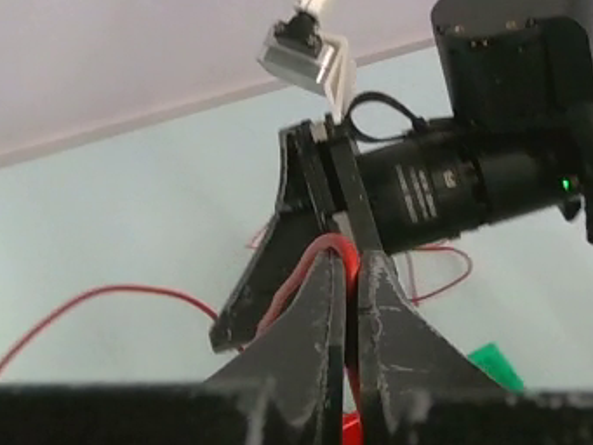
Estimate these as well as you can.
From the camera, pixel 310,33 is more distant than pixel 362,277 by 0.214 metres.
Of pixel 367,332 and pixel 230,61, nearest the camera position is pixel 367,332.
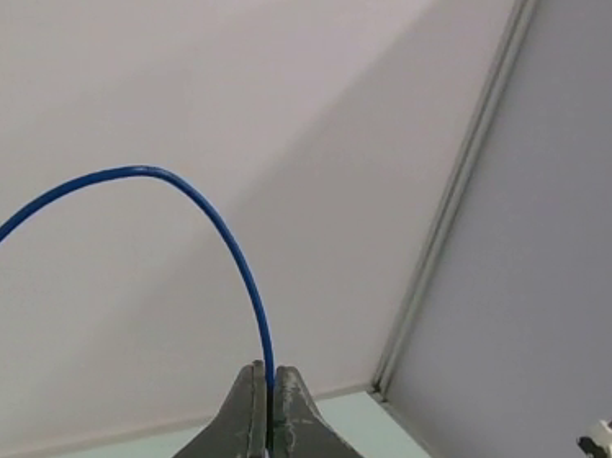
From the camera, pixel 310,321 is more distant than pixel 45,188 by 0.366 metres.
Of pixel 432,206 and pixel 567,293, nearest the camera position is pixel 567,293.
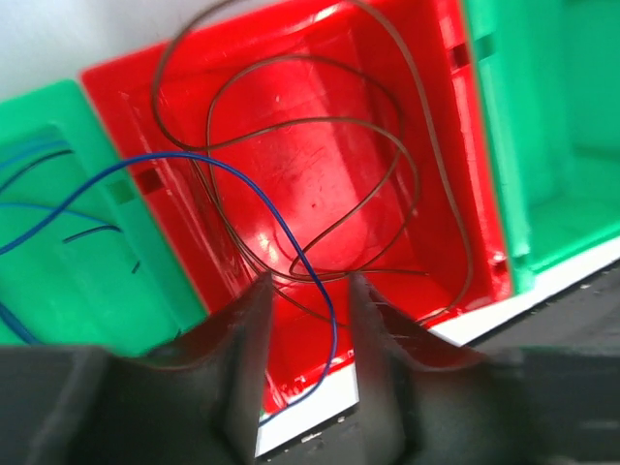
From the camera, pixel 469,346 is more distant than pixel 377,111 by 0.077 metres.
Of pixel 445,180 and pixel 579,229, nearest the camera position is pixel 445,180.
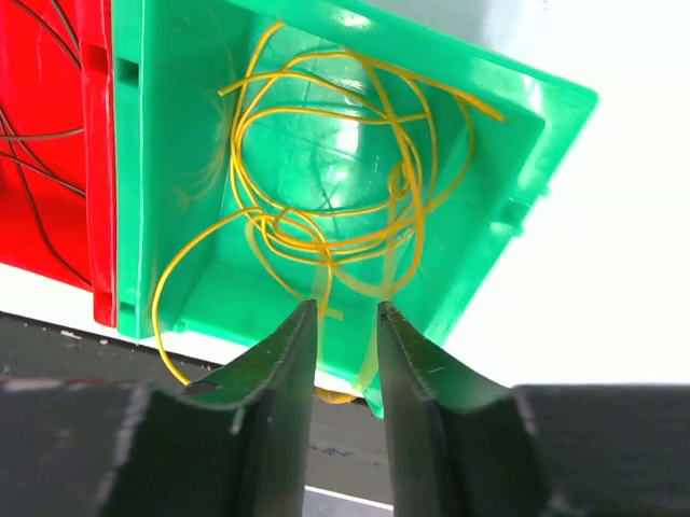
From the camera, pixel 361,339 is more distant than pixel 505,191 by 0.095 metres.
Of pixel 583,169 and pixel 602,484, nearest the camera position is pixel 602,484.
